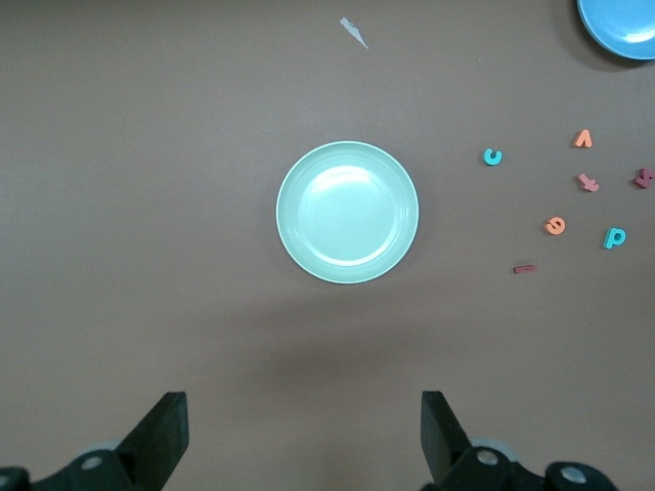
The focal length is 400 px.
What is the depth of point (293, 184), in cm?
55.2
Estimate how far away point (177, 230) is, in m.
0.57
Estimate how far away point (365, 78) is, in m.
0.56
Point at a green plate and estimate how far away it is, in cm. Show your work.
Location: (346, 212)
Edge pixels: (276, 212), (418, 212)
Size in pixels = 418 - 276 = 142 px
Physical size: about 19.7 cm
Depth = focal length * physical size / size in pixels = 400 * 19.7 / 142 = 55.5 cm
